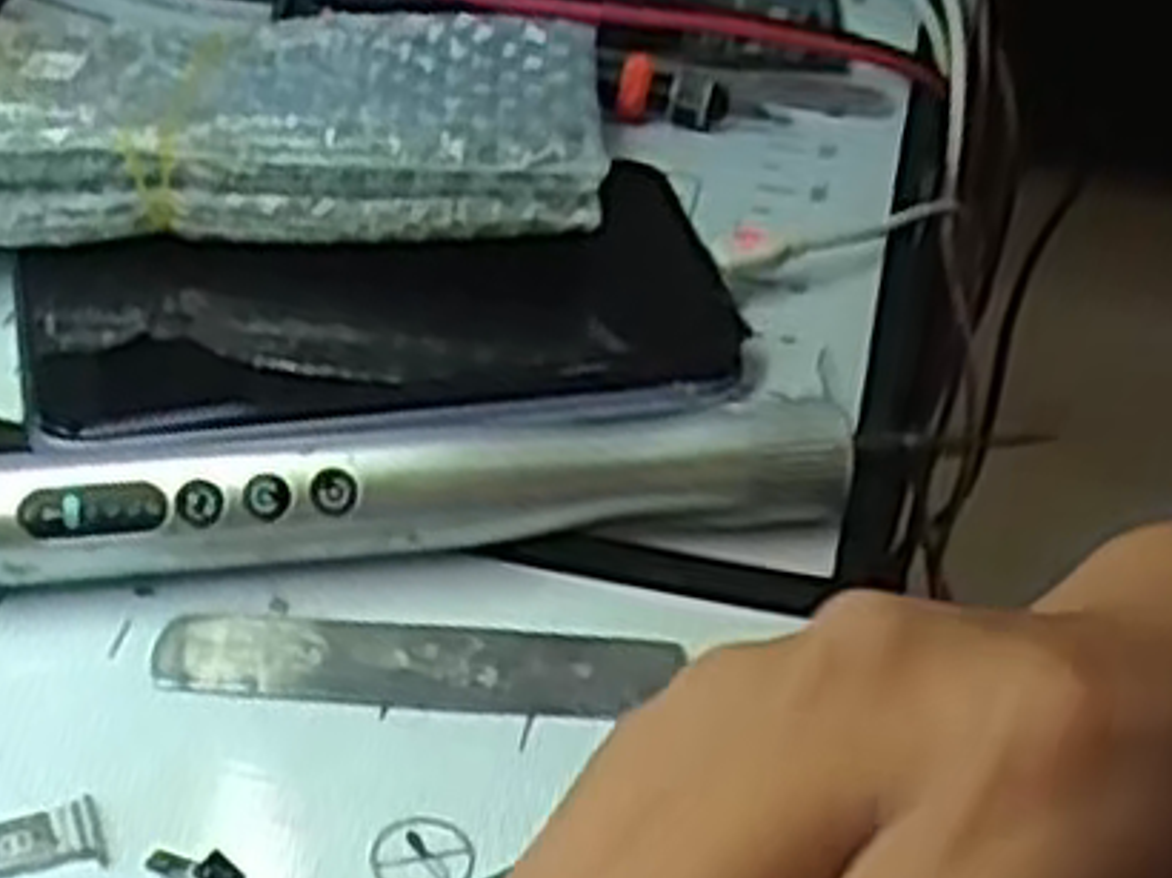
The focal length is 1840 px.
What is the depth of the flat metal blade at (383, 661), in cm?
33.0
